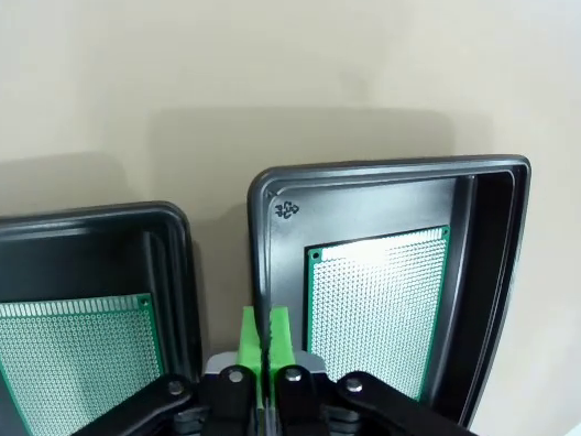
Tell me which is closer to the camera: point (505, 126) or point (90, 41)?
point (90, 41)

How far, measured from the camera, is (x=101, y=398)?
15.9cm

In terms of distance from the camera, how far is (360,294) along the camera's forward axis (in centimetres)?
17.0

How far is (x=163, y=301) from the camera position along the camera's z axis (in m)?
0.153

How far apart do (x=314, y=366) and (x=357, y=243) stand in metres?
0.060

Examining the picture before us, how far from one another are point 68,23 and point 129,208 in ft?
0.253

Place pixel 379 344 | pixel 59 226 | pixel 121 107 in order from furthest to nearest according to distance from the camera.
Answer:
pixel 379 344, pixel 121 107, pixel 59 226

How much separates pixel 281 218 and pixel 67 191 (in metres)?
0.084

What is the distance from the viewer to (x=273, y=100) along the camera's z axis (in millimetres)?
155

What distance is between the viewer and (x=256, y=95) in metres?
0.152

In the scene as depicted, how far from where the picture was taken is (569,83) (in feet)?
0.709

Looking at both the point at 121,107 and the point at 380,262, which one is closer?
the point at 121,107

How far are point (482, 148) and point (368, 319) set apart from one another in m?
0.112

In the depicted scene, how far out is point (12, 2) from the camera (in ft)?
0.356

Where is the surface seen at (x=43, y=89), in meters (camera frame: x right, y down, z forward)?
(-0.092, -0.048, 0.123)

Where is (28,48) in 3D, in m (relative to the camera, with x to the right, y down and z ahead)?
(-0.098, -0.064, 0.117)

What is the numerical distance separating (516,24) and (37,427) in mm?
344

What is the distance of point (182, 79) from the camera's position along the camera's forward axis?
14.1 centimetres

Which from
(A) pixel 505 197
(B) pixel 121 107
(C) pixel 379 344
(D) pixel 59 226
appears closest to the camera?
(D) pixel 59 226

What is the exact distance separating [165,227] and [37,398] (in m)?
0.118

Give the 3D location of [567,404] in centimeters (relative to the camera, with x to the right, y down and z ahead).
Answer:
(33.6, 22.4, 35.6)

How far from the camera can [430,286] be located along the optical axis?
18.3cm
